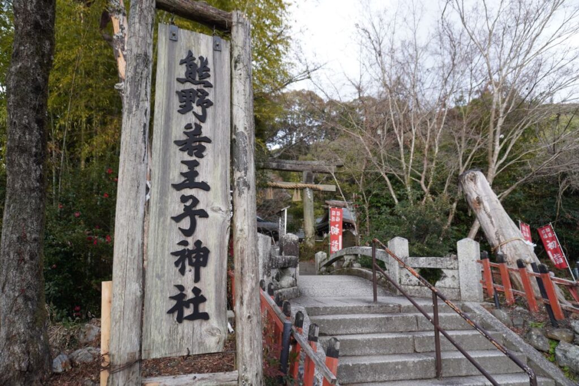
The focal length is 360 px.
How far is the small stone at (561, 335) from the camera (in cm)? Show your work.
Endpoints: (545, 331), (574, 337)
Physical size: about 38.3 cm
Size in the image = sqrt((574 - 545)^2 + (337 - 331)^2) = 30 px
Distance from the camera = focal length * physical size / size in the image = 360 * 38.3 / 30 = 459.6 cm
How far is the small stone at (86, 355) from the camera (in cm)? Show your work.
Endpoints: (70, 359), (100, 352)
Physical size: about 32.3 cm
Size in the image = sqrt((100 - 70)^2 + (359 - 352)^2) = 31 px
Distance from the camera = focal length * physical size / size in the image = 360 * 32.3 / 31 = 375.1 cm
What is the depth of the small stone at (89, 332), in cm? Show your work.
Endpoints: (78, 334), (100, 334)
Physical size: about 26.3 cm
Size in the image = 100 - 78 = 22 px
Distance from the camera = focal length * physical size / size in the image = 360 * 26.3 / 22 = 430.4 cm
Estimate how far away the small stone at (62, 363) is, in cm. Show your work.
Endpoints: (61, 353), (61, 373)
Physical size: about 19.1 cm
Size in the image = 373 - 353 = 20 px
Distance from the camera = focal length * physical size / size in the image = 360 * 19.1 / 20 = 343.8 cm
